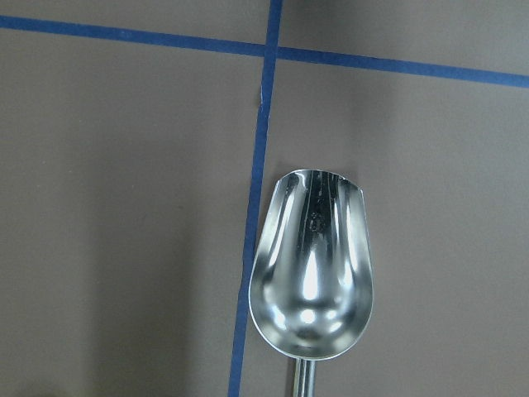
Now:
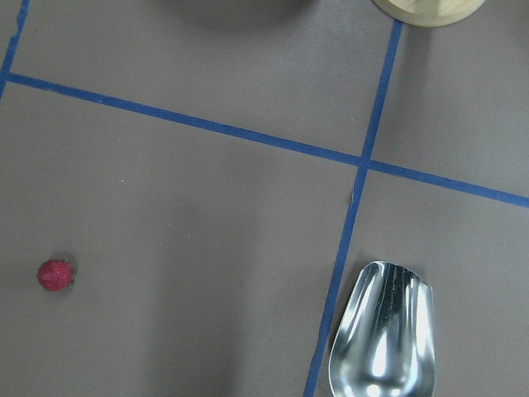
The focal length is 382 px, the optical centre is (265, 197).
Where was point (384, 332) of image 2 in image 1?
[313, 249]
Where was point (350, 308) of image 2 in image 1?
[270, 229]
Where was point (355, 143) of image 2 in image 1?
[258, 28]
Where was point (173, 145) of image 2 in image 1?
[31, 61]
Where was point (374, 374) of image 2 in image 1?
[305, 297]
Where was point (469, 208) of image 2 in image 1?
[401, 91]
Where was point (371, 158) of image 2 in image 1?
[278, 44]
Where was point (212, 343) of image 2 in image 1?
[121, 290]
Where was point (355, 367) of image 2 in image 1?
[283, 293]
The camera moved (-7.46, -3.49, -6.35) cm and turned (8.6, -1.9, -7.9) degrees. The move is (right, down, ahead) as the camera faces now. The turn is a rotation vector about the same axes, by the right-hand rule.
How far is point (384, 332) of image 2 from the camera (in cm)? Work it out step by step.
Same point in image 1: (313, 249)
Lens distortion: small
Corrected for the turn = (313, 249) rotated by (-8.6, 1.9, 7.9) degrees = (316, 317)
Disparity in x = 316 - 384 = -68 px
Pixels from centre = 316 - 265 = 51 px
Depth = (focal length * move right - pixels from centre * move ahead) / disparity = (382 * (-7.46) - 51 * (-6.35)) / (-68) = (-2849.72 - (-323.85)) / (-68) = -2525.87 / (-68) = 37.1 cm
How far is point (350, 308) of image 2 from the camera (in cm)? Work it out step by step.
Same point in image 1: (270, 229)
Lens distortion: small
Corrected for the turn = (270, 229) rotated by (-8.6, 1.9, 7.9) degrees = (274, 289)
Disparity in x = 274 - 350 = -76 px
Pixels from centre = 274 - 265 = 9 px
Depth = (focal length * move right - pixels from centre * move ahead) / disparity = (382 * (-7.46) - 9 * (-6.35)) / (-76) = (-2849.72 - (-57.15)) / (-76) = -2792.57 / (-76) = 36.7 cm
